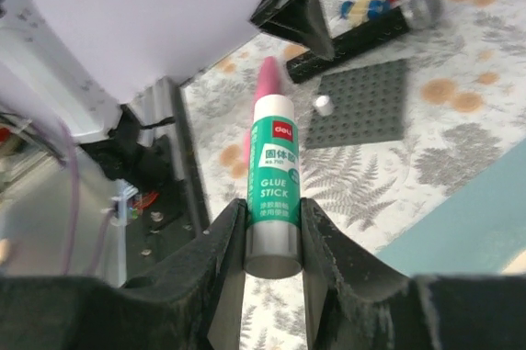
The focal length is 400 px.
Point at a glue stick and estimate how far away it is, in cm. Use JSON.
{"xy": [273, 234], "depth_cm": 12.6}
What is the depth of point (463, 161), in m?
0.411
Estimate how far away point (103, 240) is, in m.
0.646
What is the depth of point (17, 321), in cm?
3.1
